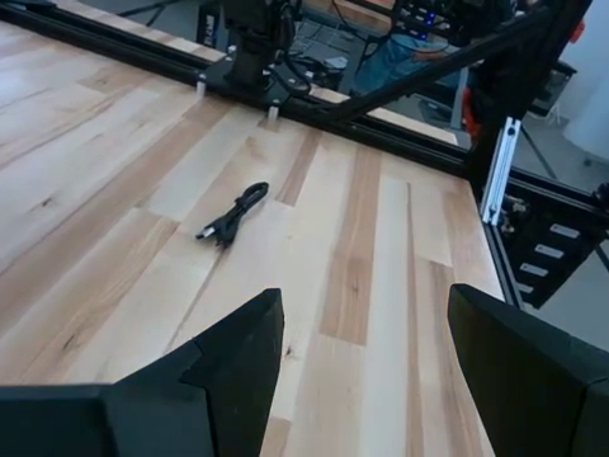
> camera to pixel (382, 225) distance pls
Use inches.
I'd estimate 17.8 inches.
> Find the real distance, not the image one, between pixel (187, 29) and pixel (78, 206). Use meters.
That's roughly 3.451 meters.
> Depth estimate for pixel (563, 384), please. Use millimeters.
59 millimeters or so.
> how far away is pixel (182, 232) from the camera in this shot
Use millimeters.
It's about 359 millimeters away.
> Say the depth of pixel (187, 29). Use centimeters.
Somewhere near 333.4 centimeters.
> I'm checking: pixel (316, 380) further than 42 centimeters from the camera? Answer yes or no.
No.
